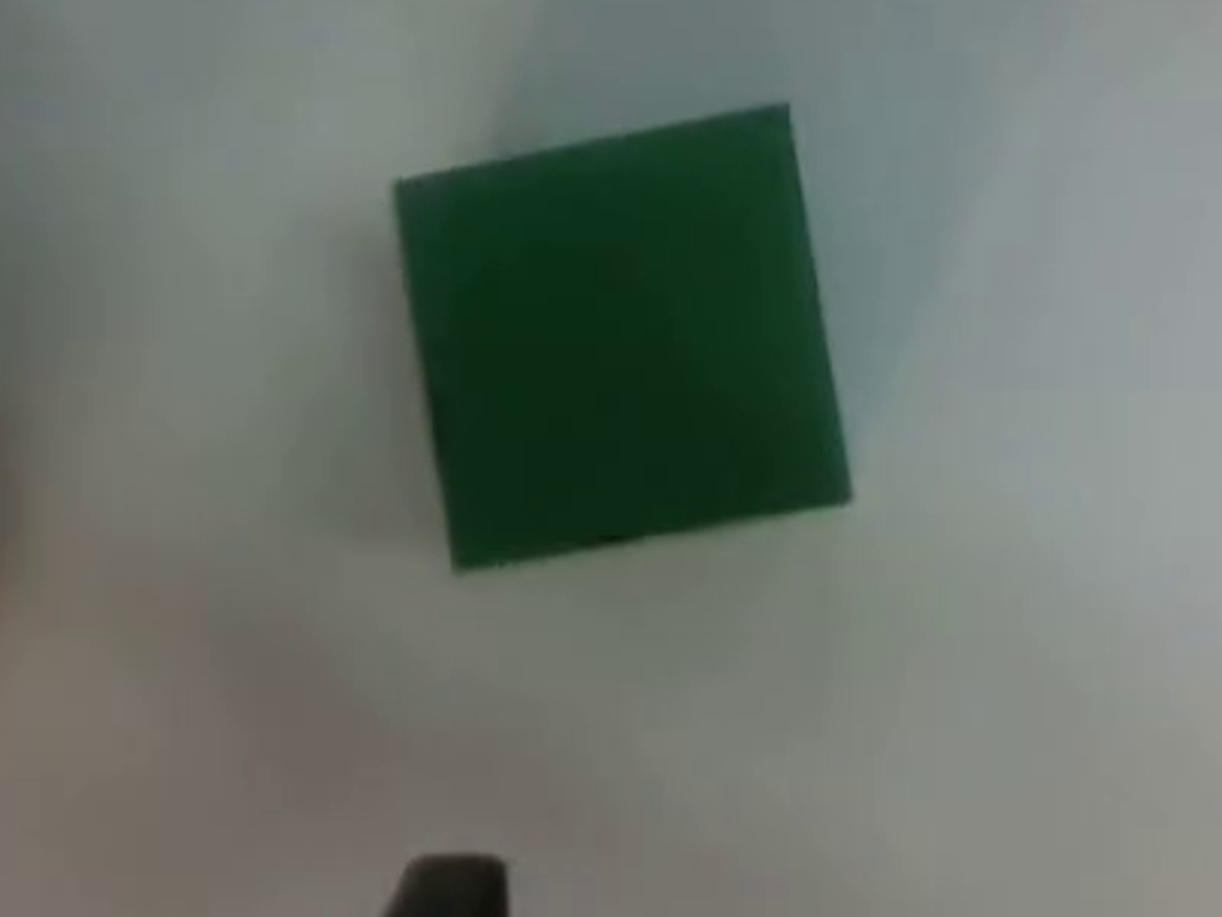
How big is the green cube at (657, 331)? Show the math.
Physical size ~ 4.8 cm
Opposite edges: (425, 371), (818, 305)
Apparent size = sqrt((818 - 425)**2 + (371 - 305)**2) = 399 px
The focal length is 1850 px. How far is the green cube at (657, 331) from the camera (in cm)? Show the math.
Distance = focal length * physical size / apparent size = 1850 * 4.8 / 399 = 22.3 cm
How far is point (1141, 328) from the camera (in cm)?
26.3
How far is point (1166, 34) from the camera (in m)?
0.26
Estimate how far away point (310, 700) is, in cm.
27.6
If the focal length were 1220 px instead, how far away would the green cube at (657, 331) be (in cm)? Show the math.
Distance = focal length * physical size / apparent size = 1220 * 4.8 / 399 = 14.7 cm
